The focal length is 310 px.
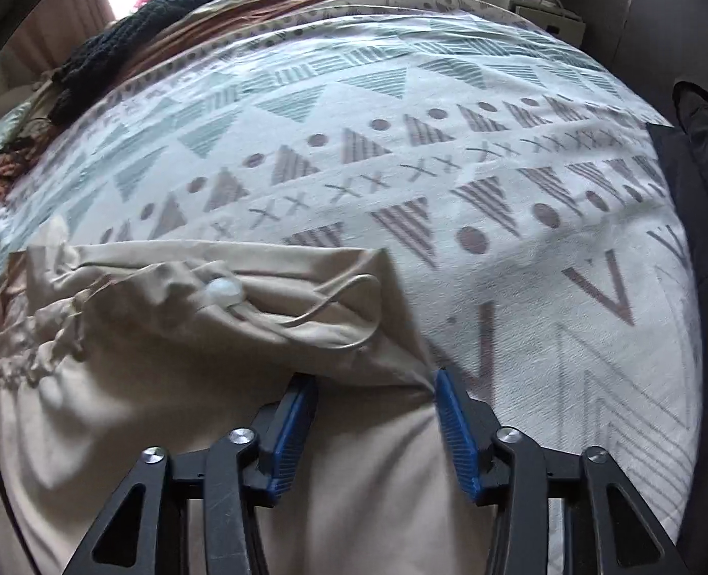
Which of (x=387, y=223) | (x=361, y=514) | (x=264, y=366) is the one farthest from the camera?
(x=387, y=223)

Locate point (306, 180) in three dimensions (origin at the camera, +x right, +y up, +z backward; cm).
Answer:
(-2.9, 6.4, -17.8)

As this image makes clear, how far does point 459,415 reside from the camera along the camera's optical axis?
3.27 inches

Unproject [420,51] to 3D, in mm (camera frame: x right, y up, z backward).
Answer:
(68, 265, -271)

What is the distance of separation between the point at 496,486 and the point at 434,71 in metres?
0.318

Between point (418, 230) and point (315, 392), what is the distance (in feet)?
0.290

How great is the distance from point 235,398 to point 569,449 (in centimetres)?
13.4

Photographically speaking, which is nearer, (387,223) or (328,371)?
(328,371)

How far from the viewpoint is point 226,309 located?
0.106m

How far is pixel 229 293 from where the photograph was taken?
108mm

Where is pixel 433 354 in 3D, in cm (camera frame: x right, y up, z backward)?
(3.1, -2.6, -11.7)

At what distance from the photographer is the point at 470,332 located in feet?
0.391

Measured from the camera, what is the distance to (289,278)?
126 millimetres

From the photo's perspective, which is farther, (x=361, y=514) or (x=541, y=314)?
(x=541, y=314)

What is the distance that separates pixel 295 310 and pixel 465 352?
2.65 inches

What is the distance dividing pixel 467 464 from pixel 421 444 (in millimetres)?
31

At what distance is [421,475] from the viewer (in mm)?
92

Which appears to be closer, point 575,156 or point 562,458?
point 562,458

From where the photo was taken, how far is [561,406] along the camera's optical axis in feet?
0.321

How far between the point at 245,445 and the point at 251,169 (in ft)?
0.577

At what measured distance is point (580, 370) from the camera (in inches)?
4.02

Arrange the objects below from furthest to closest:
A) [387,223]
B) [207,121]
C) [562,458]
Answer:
1. [207,121]
2. [387,223]
3. [562,458]

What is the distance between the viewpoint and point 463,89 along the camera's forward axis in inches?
8.61
